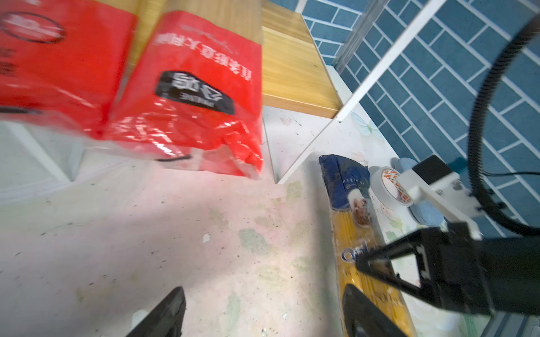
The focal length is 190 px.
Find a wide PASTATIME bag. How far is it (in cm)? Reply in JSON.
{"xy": [184, 118], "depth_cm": 9.6}
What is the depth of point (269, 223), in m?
0.292
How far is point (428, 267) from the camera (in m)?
0.177
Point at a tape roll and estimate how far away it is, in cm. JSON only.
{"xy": [389, 191], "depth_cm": 41.5}
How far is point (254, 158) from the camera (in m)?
0.111
